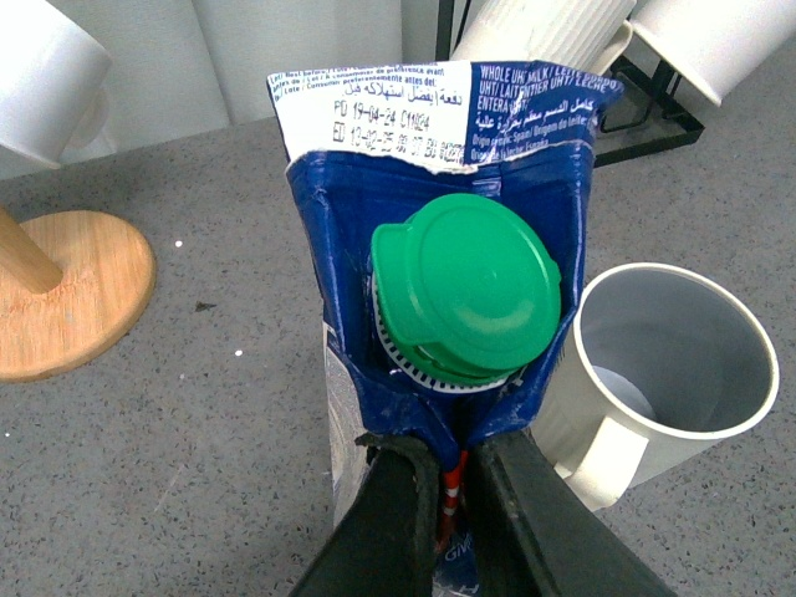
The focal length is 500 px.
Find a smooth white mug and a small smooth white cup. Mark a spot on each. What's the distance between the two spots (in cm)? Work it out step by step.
Smooth white mug: at (714, 42), depth ≈ 32.0 cm
Small smooth white cup: at (667, 372), depth ≈ 26.1 cm
Gap in the image plane ≈ 21.6 cm
Depth gap = 32.0 - 26.1 = 5.9 cm
Total distance = sqrt(gap in the image plane^2 + depth gap^2) = sqrt(21.6^2 + 5.9^2) = 22.4 cm
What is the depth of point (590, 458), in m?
0.185
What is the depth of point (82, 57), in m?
0.238
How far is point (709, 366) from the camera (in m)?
0.232
